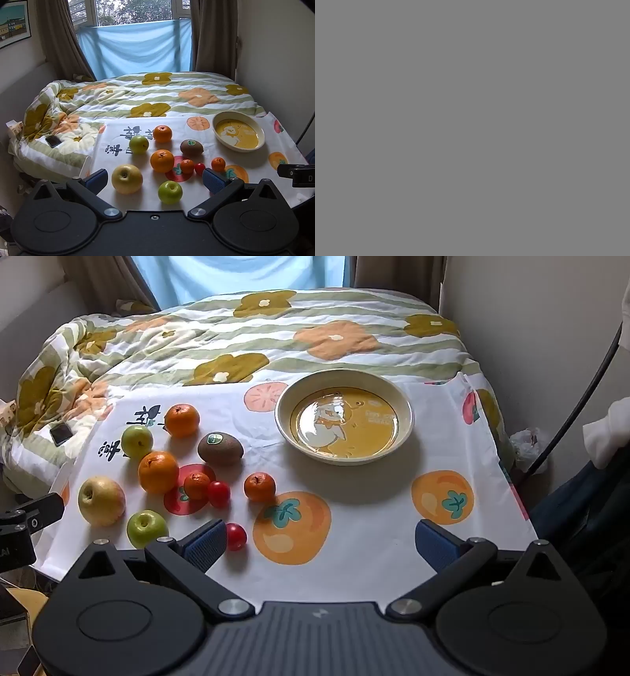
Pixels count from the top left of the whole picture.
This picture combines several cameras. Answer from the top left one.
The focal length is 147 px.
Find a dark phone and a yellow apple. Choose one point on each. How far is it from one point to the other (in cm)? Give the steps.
Dark phone: pixel (53, 141), depth ~ 76.5 cm
Yellow apple: pixel (127, 178), depth ~ 30.0 cm
Difference in the image plane ~ 58.1 cm
Depth difference = 76.5 - 30.0 = 46.5 cm
Distance = sqrt(difference in the image plane**2 + depth difference**2) = sqrt(58.1**2 + 46.5**2) = 74.4 cm
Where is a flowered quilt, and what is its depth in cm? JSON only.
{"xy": [137, 94], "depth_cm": 110.4}
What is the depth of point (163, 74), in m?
1.299
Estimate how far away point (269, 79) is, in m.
0.859
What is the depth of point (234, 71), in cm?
135.9
